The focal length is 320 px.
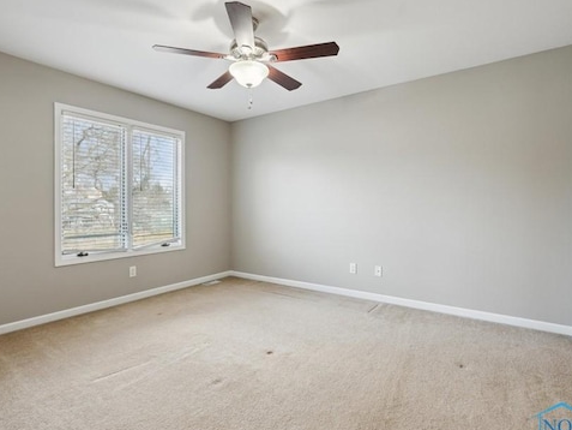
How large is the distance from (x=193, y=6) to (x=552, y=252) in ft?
12.1

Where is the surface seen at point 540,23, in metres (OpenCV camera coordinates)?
(1.99, -1.51, 2.50)

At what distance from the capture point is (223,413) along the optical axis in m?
1.88

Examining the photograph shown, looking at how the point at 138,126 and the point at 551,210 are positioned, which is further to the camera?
the point at 138,126

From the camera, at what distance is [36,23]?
2432 mm

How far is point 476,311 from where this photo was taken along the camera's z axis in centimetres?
338

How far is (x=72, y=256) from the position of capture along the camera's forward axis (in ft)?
11.4

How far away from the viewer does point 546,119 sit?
2.98 meters

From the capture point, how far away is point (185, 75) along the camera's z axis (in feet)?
11.1

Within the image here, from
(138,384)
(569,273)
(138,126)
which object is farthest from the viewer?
(138,126)

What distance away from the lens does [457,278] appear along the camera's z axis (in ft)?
11.4

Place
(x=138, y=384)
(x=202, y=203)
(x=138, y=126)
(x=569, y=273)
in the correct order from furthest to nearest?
1. (x=202, y=203)
2. (x=138, y=126)
3. (x=569, y=273)
4. (x=138, y=384)

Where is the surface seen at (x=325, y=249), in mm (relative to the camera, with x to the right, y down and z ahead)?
(533, 457, 4418)

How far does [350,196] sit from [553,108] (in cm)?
215

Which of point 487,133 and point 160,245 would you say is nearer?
point 487,133

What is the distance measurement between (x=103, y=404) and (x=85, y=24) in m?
2.72

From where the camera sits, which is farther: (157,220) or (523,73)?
(157,220)

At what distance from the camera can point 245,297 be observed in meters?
4.18

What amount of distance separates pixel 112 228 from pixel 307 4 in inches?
126

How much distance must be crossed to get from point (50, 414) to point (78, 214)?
2.22 metres

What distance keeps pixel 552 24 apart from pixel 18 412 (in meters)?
4.55

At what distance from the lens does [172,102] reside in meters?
4.32

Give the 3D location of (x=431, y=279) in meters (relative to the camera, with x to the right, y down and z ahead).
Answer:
(1.61, 0.71, 3.64)
